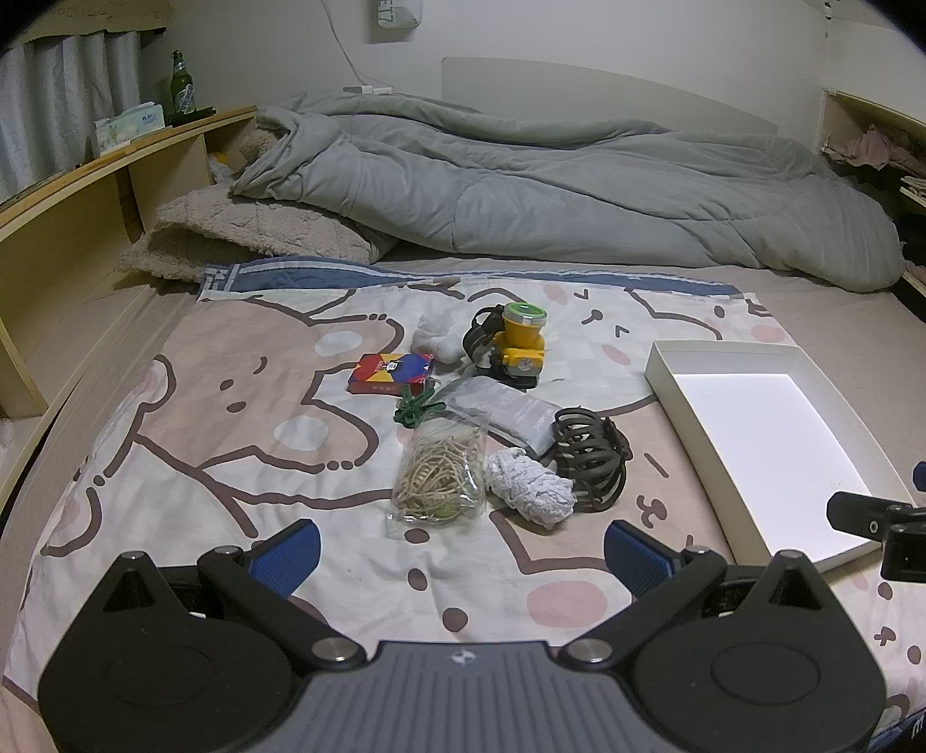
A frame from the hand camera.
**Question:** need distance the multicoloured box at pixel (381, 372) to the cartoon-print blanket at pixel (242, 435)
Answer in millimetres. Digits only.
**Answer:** 175

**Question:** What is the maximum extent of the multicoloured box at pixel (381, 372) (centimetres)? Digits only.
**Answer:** 9.4

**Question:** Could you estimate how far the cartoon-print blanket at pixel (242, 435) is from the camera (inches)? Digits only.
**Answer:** 16.5

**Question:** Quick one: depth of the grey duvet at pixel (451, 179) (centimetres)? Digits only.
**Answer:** 74.2

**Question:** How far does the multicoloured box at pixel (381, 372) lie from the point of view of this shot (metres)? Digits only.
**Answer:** 0.497

